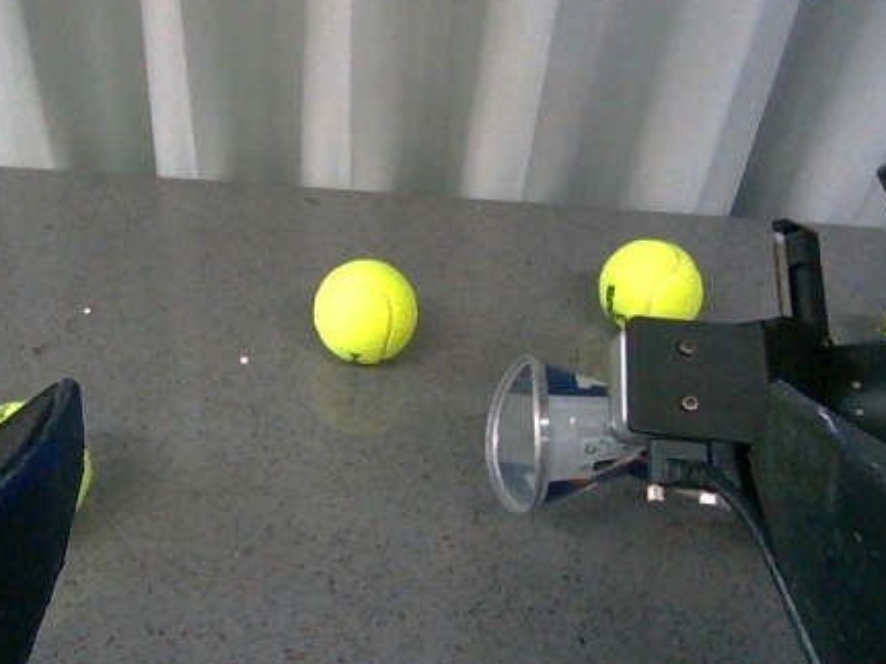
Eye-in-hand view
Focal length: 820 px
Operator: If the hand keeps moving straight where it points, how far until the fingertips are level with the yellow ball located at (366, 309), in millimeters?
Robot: 349 mm from the fingertips.
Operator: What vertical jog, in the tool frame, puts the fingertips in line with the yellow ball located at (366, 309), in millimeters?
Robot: Shift 224 mm down.
